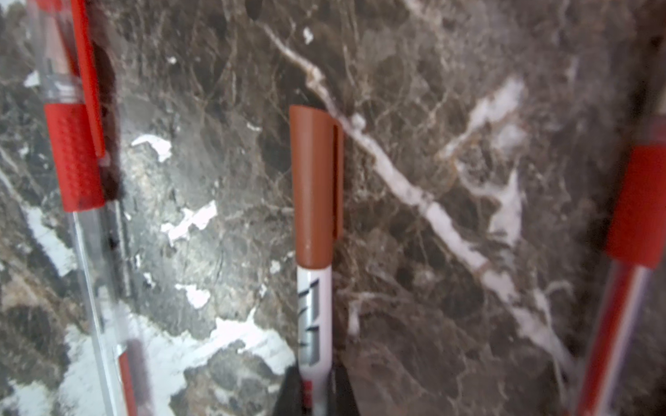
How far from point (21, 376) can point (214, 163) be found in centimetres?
10.9

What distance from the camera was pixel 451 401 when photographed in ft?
0.350

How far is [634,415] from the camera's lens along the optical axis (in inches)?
4.21

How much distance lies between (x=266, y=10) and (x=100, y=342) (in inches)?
4.48

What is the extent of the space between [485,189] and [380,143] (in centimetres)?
3.3

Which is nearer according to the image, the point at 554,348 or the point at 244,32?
the point at 244,32

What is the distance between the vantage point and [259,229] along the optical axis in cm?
9.4

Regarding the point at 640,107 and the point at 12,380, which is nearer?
the point at 640,107

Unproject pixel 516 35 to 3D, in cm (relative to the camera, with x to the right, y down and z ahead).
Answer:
(4.9, -4.3, 8.2)

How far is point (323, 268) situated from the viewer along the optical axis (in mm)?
86

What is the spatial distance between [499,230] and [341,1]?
7.7cm

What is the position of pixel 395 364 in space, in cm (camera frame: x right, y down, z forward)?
(2.0, 4.8, 10.4)

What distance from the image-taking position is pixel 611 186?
9.1cm

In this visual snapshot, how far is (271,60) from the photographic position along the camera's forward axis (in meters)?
0.083

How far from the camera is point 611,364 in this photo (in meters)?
0.092

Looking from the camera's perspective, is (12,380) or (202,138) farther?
(12,380)

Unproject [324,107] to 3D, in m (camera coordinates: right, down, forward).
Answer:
(-0.003, -0.027, 0.086)

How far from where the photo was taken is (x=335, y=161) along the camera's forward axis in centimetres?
8.6

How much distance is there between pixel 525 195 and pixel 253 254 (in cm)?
8.3

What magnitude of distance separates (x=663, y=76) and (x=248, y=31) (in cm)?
10.8

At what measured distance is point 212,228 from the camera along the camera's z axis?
0.094 m
